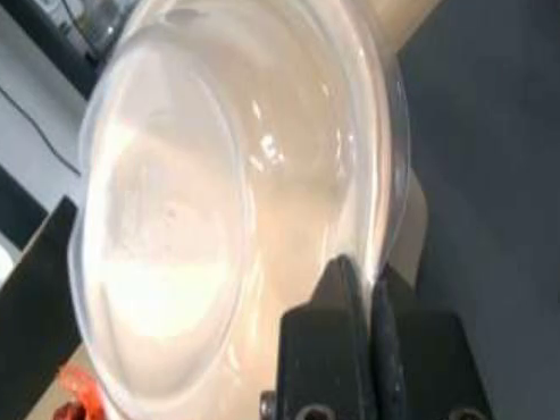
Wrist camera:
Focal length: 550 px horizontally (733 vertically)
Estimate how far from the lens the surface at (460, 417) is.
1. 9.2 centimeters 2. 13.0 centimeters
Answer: 1
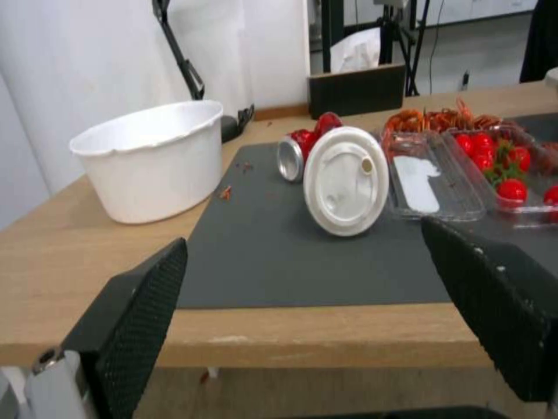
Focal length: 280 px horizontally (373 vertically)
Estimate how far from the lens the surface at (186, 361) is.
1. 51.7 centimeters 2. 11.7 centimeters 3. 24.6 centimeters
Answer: 3
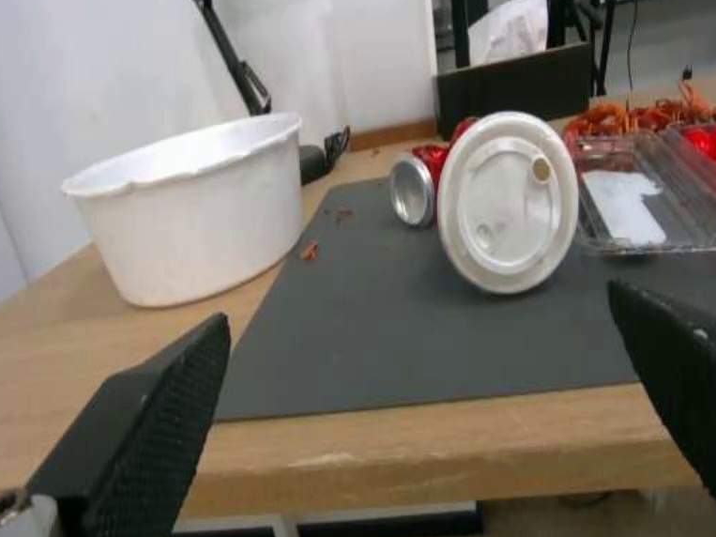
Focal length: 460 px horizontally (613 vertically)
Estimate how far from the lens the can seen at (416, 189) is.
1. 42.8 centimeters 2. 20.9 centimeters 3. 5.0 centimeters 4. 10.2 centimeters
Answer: 1
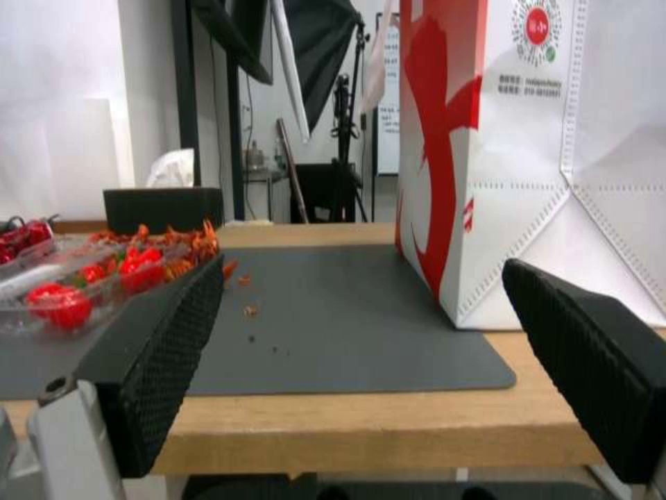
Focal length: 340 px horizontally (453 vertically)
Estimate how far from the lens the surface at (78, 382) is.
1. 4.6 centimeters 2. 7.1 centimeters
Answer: 2
